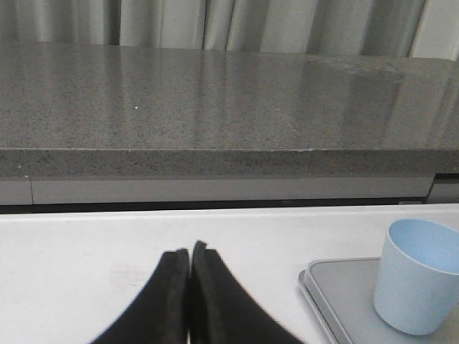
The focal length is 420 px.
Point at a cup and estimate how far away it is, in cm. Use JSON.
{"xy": [419, 282], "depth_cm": 34.0}
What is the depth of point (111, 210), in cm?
58.6
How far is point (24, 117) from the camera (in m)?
0.604
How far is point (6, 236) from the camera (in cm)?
51.5
